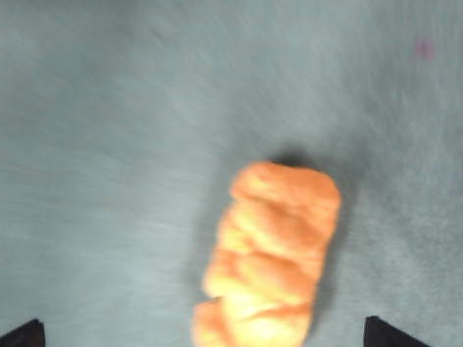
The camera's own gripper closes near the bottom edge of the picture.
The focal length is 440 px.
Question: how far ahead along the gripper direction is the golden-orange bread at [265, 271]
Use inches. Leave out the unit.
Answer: 3.5

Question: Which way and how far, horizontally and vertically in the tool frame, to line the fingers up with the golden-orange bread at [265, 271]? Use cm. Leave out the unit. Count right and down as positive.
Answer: +2.9, +2.6

